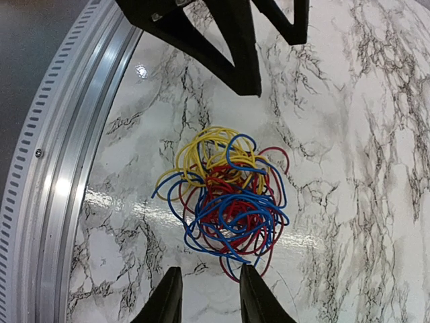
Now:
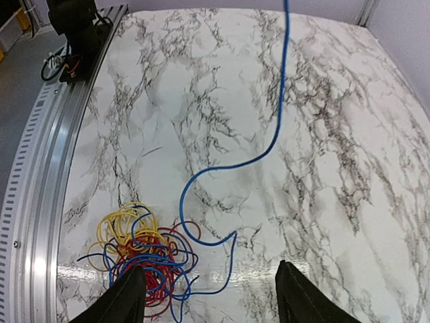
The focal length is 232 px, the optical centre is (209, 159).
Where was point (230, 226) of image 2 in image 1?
[309, 176]
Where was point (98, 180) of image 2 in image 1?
[160, 89]
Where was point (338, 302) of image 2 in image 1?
[384, 288]
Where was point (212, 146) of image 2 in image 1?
[301, 83]
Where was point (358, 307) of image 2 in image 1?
[397, 299]
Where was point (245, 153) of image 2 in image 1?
[333, 100]
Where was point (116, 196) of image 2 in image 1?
[181, 111]
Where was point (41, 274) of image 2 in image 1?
[64, 193]
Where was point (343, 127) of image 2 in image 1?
[422, 109]
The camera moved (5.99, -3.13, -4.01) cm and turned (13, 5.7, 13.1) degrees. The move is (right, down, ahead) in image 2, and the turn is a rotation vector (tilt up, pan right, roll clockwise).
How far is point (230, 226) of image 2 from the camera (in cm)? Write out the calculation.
In image 1: (309, 176)
Lens distortion: too large to triangulate
Depth by eye: about 25.8 cm
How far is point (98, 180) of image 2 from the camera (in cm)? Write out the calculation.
In image 1: (160, 89)
Lens distortion: too large to triangulate
Depth by eye: about 28.1 cm
